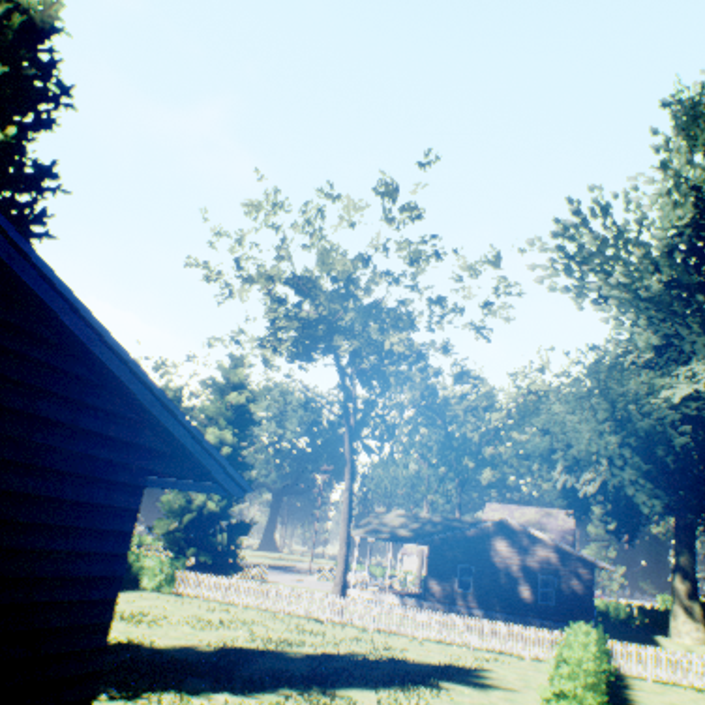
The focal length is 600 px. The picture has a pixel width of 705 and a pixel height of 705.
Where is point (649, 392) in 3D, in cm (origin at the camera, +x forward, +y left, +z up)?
(3498, -1775, -241)

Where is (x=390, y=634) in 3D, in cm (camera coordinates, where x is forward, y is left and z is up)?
(2952, -195, -1381)

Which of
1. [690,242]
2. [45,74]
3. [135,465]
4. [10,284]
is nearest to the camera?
[10,284]

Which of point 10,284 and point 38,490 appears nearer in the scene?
point 10,284

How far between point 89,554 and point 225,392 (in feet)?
127

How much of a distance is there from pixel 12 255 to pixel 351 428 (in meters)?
30.3

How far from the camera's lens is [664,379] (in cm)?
3545

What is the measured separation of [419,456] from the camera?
66.9 m

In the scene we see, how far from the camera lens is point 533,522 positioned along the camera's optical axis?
2992 inches

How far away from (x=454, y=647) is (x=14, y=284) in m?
27.8

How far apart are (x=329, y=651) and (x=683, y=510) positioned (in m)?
26.2

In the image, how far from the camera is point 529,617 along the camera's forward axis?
3568cm

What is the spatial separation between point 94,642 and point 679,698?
2403 cm

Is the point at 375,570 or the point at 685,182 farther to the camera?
the point at 375,570

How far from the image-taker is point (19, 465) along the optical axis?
217 inches

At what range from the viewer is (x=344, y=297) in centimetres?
3177

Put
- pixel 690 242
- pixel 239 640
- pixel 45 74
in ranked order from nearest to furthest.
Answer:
pixel 690 242
pixel 45 74
pixel 239 640

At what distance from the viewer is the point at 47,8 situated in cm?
1847

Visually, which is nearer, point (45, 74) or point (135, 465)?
point (135, 465)

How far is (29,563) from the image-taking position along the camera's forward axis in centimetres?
562

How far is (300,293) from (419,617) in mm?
17225

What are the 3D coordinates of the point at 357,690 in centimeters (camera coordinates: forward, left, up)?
(1749, -18, -977)

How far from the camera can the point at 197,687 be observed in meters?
15.9
